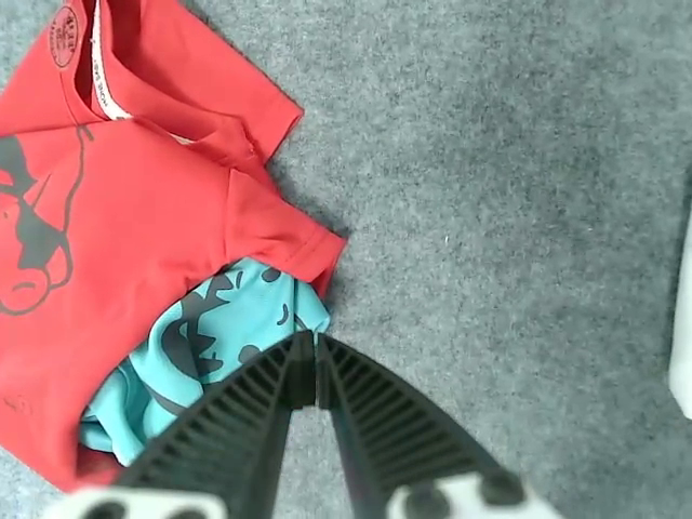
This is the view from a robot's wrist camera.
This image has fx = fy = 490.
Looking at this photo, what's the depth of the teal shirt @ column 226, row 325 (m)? The camera is 0.235 metres from the teal shirt @ column 226, row 325.
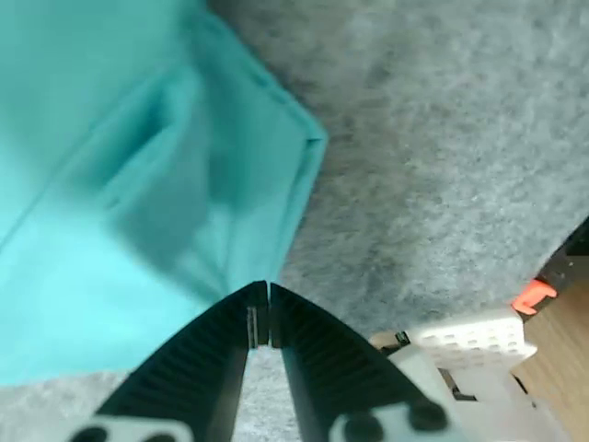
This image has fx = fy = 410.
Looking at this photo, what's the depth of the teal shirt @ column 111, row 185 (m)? The camera is 0.117 metres from the teal shirt @ column 111, row 185.
